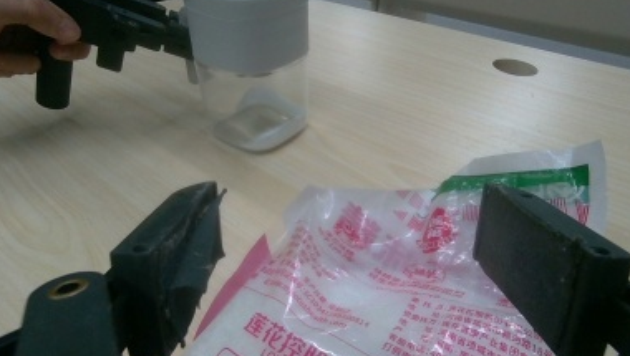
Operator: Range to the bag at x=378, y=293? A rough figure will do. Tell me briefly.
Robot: Its depth is about 6 inches.
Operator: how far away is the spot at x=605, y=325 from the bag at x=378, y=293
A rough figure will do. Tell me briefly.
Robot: Around 4 inches, point to point.
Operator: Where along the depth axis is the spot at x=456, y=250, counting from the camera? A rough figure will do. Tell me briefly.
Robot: It's roughly 7 inches from the lens.
